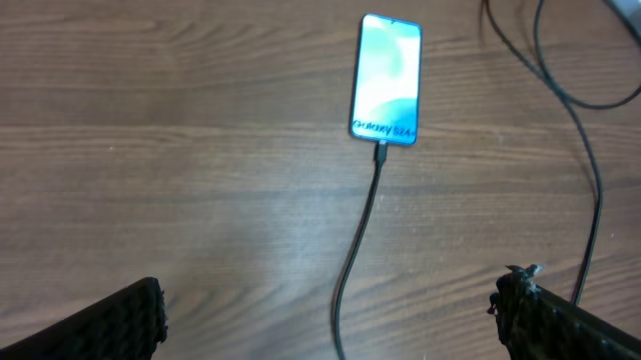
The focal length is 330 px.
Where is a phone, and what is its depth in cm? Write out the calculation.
Location: (388, 68)
Edge pixels: (355, 76), (419, 82)
Size in the image = sqrt((419 - 355)**2 + (82 - 76)**2) = 64 px
Real size ~ 7.6 cm
Distance from the camera = focal length * real size / size in the image = 330 * 7.6 / 64 = 39.2 cm
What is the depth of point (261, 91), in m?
0.35
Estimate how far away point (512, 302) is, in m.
0.09
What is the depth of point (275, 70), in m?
0.36
